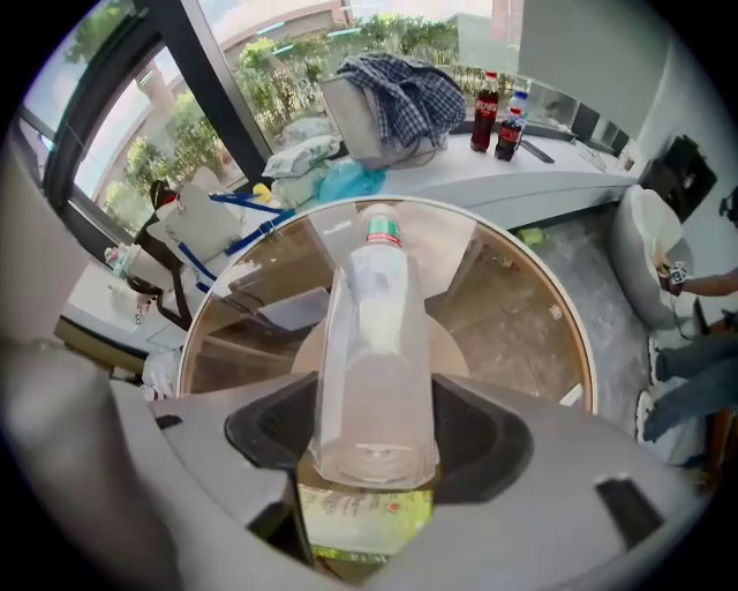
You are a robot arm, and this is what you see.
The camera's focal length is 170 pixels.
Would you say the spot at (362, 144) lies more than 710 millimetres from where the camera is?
No

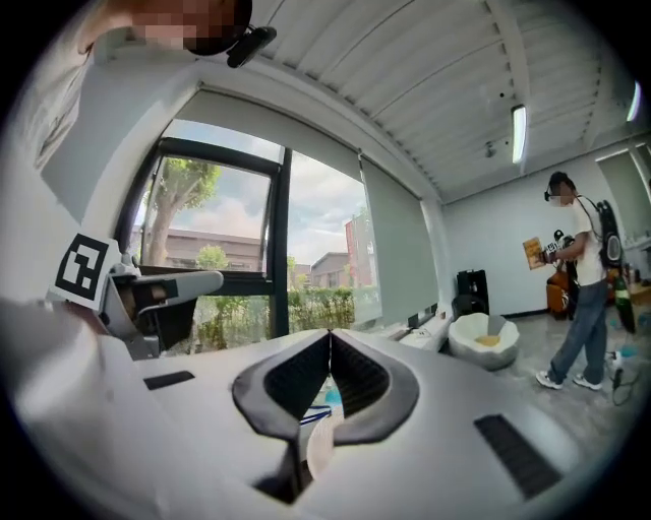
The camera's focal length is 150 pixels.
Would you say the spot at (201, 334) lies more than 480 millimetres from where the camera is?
Yes

